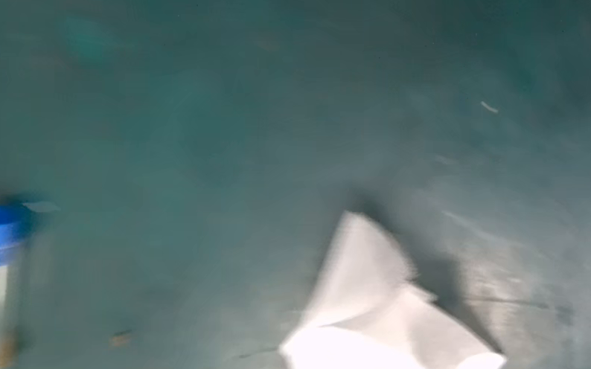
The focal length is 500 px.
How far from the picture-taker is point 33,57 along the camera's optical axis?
0.699 ft

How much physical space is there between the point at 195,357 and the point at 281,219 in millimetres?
75

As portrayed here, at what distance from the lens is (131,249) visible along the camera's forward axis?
22.0 centimetres

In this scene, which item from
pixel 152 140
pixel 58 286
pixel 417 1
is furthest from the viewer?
pixel 58 286

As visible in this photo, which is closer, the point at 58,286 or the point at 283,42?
the point at 283,42

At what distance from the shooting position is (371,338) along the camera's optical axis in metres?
0.172

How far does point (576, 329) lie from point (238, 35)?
15.1 cm

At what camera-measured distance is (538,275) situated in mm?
159

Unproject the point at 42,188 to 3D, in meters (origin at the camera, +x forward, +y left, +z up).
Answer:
(0.228, 0.098, -0.003)

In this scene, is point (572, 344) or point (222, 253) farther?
point (222, 253)

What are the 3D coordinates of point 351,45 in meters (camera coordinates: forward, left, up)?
(0.166, -0.020, 0.042)

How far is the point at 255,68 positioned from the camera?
0.181m

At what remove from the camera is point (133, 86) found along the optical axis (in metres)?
0.200

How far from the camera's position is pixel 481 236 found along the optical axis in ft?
0.537

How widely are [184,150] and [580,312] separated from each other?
0.154 m

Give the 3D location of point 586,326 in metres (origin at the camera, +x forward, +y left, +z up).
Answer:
(0.157, -0.102, -0.046)

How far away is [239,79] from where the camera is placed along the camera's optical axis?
0.603ft

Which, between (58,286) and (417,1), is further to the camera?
(58,286)

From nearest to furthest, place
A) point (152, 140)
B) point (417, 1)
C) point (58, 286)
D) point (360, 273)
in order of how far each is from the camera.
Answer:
point (417, 1)
point (360, 273)
point (152, 140)
point (58, 286)

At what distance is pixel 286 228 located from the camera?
0.192 m

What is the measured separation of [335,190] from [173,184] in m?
0.064

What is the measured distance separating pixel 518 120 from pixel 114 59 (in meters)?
0.144

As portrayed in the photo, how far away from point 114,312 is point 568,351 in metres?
0.186
